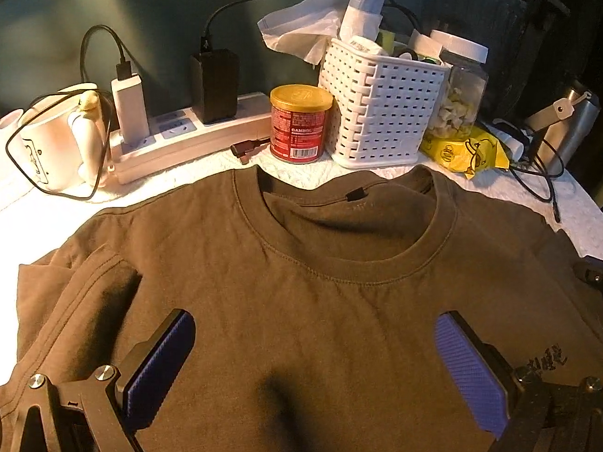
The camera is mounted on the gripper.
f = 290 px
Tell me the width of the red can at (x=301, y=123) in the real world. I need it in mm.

approximately 50 millimeters

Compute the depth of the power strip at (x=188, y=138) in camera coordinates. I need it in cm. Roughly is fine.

approximately 23 centimeters

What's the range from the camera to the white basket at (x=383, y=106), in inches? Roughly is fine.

approximately 9 inches

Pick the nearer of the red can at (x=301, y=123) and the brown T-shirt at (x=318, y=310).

the brown T-shirt

